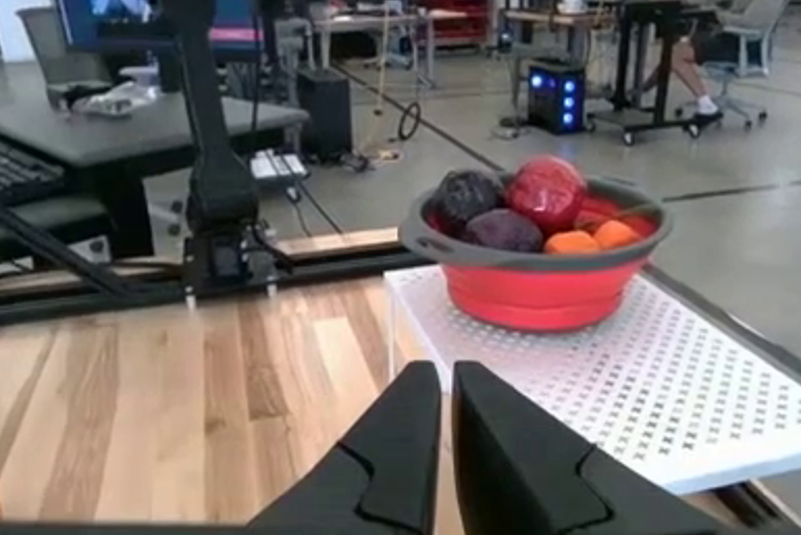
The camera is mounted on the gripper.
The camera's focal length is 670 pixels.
**Using the camera axes x right, y down, z forward, what are the x, y, z coordinates of the red ball in millimeters?**
(123, -60, 513)

